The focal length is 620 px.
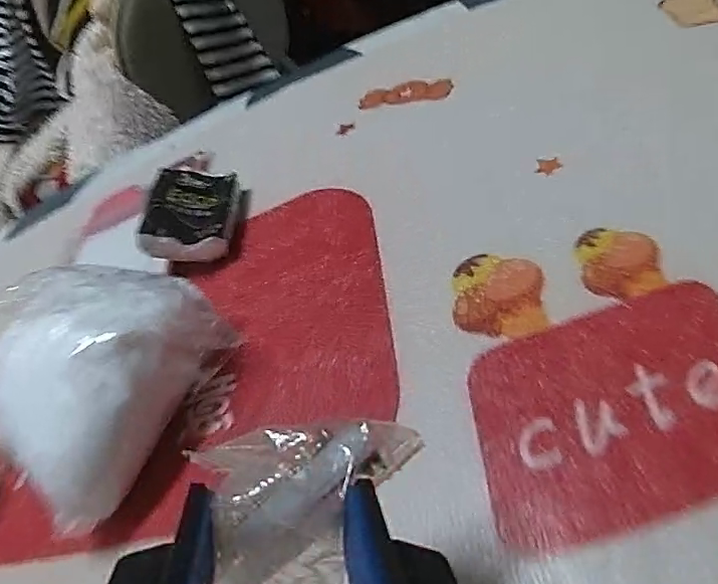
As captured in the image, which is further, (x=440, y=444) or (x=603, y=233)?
(x=603, y=233)

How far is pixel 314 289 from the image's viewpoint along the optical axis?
271 mm

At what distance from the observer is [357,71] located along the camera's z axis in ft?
1.329

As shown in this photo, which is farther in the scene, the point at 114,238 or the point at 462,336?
the point at 114,238

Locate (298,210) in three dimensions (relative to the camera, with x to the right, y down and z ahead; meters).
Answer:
(-0.031, -0.042, 0.318)

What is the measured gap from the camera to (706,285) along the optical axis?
0.619ft

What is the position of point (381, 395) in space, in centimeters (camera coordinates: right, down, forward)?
(0.8, 3.6, 21.7)

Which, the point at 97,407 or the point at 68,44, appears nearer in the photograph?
the point at 97,407

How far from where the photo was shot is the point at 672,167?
23.1cm

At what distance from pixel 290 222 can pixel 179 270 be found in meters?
0.068

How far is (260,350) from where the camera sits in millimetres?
260

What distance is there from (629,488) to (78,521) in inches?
7.71

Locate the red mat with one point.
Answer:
(329, 301)

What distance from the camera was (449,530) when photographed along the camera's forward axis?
17.2cm

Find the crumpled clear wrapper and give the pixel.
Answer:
[294, 502]

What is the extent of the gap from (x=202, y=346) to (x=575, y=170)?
6.87 inches

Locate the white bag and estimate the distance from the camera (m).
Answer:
(88,391), 0.212 m

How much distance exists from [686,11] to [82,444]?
38.8cm

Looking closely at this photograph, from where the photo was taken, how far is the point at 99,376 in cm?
21.4

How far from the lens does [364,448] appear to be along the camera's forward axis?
141 millimetres
